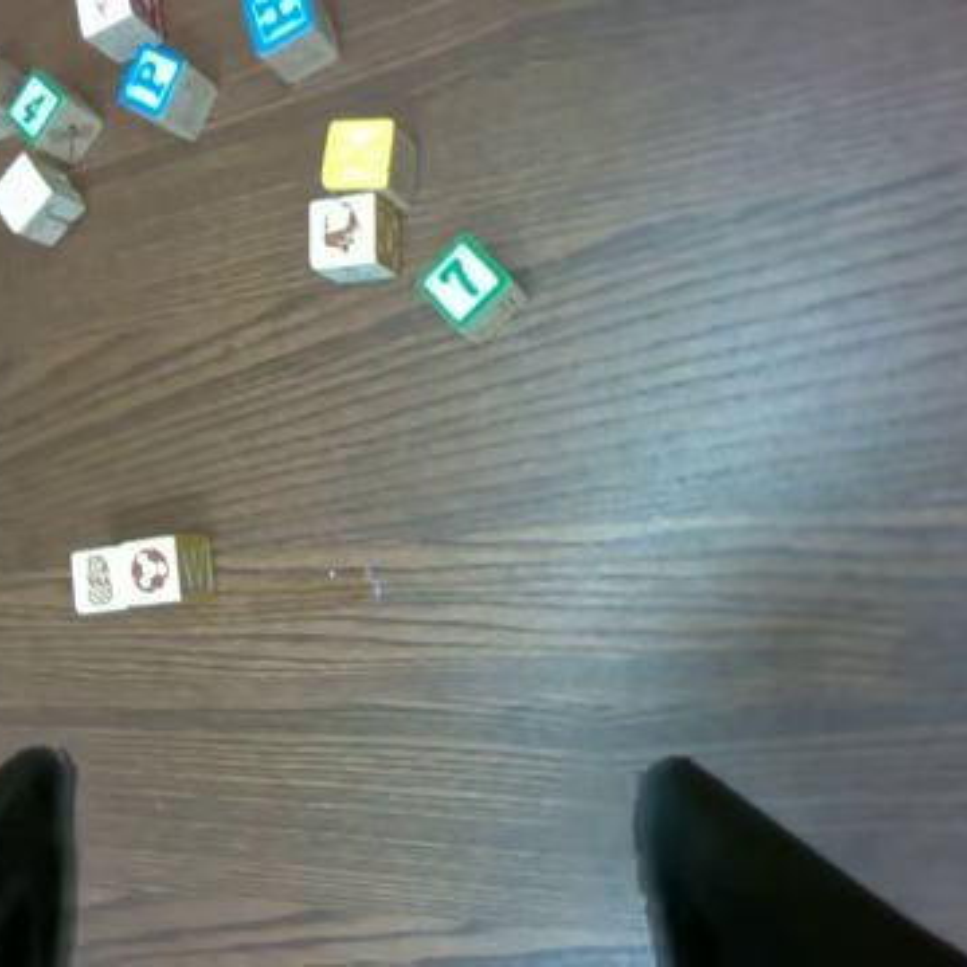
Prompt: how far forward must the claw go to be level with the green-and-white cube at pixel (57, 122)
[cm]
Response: Approx. 40.1cm.

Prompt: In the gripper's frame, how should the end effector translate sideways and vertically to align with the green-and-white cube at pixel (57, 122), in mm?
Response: It's 167mm left and 54mm up in the gripper's frame.

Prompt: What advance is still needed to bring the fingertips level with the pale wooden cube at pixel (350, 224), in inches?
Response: Approx. 12.1in.

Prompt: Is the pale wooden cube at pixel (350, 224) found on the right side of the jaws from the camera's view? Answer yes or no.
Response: no

